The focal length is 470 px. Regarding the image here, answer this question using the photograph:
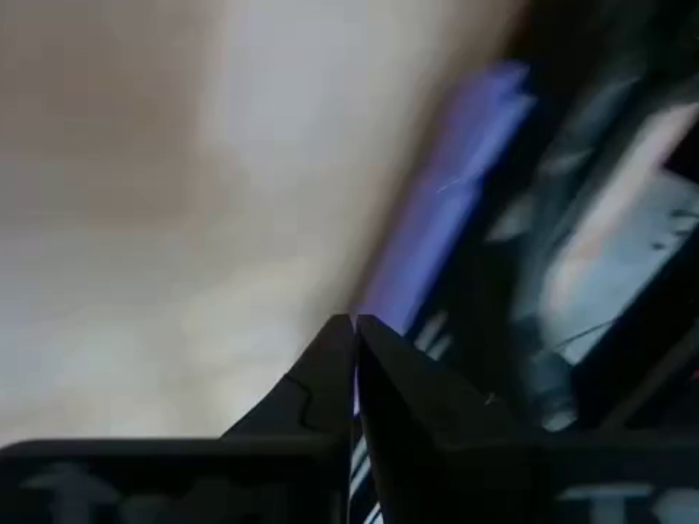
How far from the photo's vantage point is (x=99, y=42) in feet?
0.244

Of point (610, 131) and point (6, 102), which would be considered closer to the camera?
point (6, 102)

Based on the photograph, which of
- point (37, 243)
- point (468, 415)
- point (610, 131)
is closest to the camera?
point (468, 415)

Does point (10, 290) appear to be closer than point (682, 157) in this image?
Yes

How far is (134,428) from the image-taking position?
5.46 inches

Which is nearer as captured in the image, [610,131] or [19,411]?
[19,411]

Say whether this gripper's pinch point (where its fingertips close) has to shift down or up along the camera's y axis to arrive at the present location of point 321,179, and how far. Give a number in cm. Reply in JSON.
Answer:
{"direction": "up", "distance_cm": 3.9}

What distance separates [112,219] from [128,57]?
0.033m

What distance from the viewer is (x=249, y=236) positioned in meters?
0.119

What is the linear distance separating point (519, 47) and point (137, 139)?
10.6 cm

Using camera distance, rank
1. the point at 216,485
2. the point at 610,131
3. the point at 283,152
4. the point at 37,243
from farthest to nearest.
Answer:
the point at 610,131
the point at 283,152
the point at 37,243
the point at 216,485

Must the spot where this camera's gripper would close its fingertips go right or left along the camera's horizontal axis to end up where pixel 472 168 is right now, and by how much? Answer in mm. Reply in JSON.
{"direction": "right", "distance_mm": 32}

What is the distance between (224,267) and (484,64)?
0.089 meters

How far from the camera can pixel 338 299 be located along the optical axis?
159mm

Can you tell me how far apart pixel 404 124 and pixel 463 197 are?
3.2cm

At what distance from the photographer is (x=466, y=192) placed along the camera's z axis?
145 mm

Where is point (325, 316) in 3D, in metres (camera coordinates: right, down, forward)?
(-0.008, 0.018, 0.161)

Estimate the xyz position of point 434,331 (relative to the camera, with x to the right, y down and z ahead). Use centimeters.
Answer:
(2.7, 2.2, 15.6)

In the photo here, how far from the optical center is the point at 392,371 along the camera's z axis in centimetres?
7.7

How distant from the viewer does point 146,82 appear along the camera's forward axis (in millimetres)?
82

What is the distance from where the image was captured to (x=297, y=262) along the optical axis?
0.136m

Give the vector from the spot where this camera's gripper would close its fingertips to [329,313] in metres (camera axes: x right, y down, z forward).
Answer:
(-0.010, 0.000, 0.051)

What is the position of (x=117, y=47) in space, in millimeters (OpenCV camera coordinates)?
(-39, -36, 76)

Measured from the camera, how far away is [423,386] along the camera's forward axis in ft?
0.237

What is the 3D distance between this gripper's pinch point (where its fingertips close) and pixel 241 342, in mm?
50

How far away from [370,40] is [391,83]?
0.014 meters

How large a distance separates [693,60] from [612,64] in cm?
3.3
